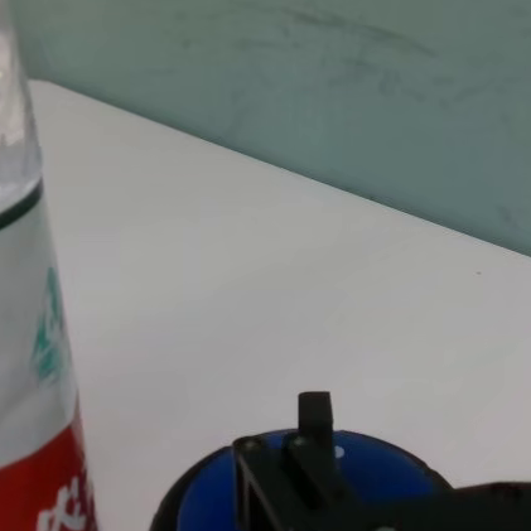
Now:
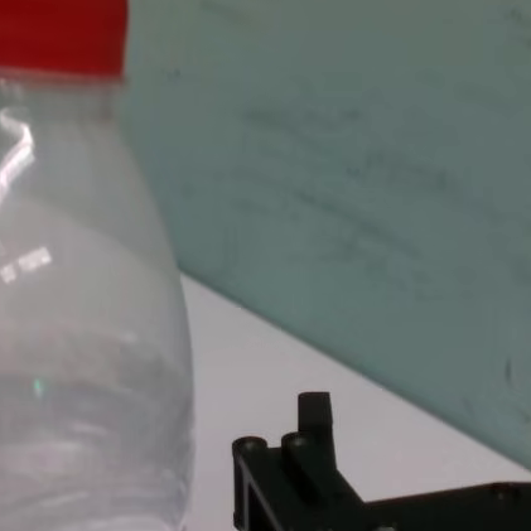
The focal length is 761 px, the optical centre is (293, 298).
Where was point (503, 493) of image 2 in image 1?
on the gripper
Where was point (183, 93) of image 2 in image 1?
out of view
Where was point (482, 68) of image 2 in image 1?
out of view
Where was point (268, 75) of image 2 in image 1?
out of view
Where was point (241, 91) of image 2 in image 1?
out of view
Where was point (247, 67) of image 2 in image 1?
out of view
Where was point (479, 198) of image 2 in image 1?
out of view
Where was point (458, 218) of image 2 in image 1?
out of view
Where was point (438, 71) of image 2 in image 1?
out of view
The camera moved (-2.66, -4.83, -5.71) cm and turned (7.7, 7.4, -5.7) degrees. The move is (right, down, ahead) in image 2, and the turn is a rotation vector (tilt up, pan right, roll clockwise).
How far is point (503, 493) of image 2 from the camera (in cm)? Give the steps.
In image 1: it moves with the camera, so can't triangulate
Depth ≈ 12.2 cm
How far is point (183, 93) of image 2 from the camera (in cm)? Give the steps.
In image 1: out of view, so can't triangulate
Depth ≈ 58.8 cm
